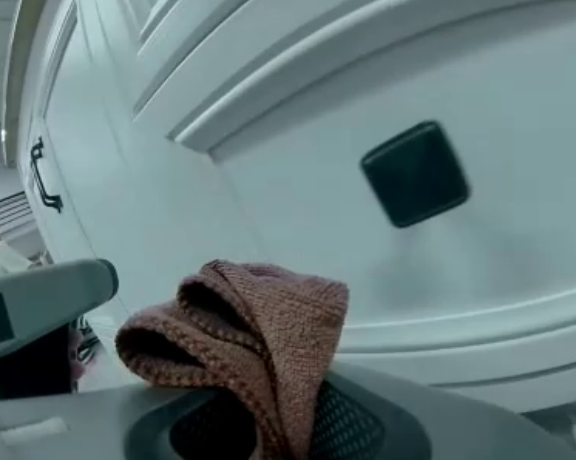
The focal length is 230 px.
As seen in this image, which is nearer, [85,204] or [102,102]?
[102,102]

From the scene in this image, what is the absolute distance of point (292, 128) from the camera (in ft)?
0.327

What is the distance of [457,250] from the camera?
8.6 cm

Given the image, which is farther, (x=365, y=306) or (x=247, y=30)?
(x=365, y=306)

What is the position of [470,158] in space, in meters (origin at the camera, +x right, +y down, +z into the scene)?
(0.069, -0.028, 0.073)

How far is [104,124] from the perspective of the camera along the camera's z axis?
0.163 metres

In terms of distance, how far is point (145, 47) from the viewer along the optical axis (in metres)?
0.111

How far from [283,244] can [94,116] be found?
21.5 centimetres

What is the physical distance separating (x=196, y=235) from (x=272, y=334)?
101 mm

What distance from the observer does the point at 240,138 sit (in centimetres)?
11.2

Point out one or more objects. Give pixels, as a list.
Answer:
- cloth [255, 323]

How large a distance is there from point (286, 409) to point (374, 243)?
0.254 ft

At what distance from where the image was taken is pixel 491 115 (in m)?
0.064

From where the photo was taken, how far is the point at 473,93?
65 mm

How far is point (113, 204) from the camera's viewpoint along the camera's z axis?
0.199m

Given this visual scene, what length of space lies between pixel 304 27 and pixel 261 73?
26mm

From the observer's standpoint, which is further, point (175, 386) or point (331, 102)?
point (331, 102)

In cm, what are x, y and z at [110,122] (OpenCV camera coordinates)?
(-14.5, -8.9, 15.5)
